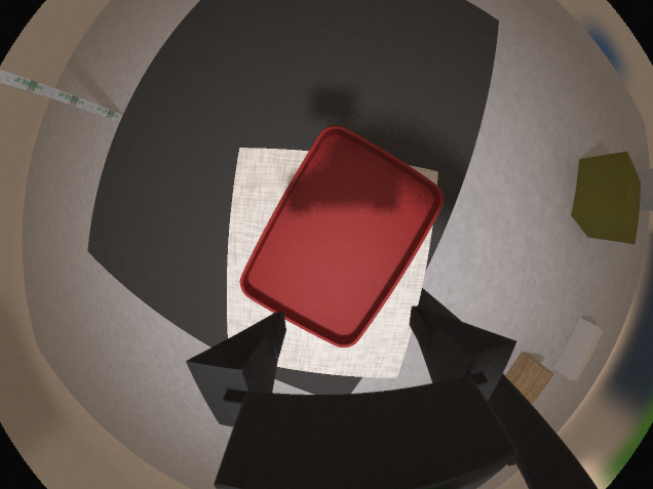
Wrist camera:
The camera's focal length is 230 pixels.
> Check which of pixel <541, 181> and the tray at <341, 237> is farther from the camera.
pixel <541, 181>
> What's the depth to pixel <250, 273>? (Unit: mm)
roughly 381 millimetres
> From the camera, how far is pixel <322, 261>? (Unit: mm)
roughly 374 millimetres
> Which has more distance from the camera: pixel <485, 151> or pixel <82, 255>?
pixel <82, 255>
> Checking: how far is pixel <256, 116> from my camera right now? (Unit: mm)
roughly 351 millimetres
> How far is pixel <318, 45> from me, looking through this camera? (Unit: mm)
roughly 329 millimetres
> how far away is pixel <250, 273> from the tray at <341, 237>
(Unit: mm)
roughly 167 millimetres
